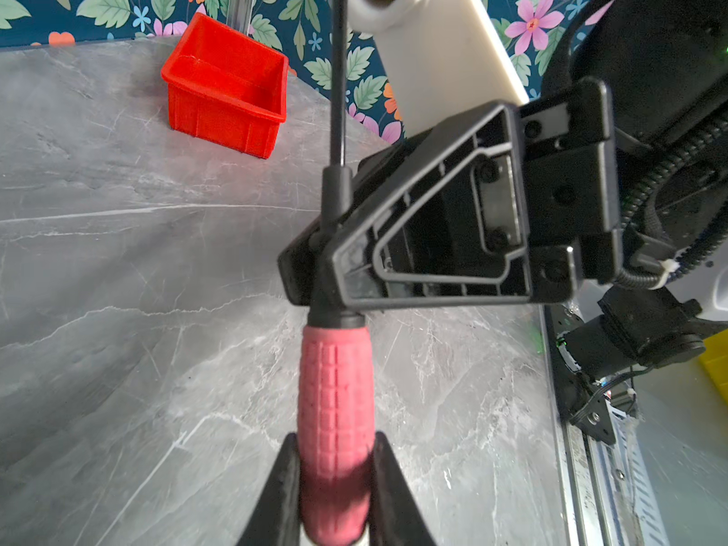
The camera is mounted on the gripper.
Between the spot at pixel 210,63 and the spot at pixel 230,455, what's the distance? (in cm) 51.0 cm
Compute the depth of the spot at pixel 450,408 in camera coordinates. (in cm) 30.4 cm
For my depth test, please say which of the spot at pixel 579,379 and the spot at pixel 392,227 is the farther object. the spot at pixel 579,379
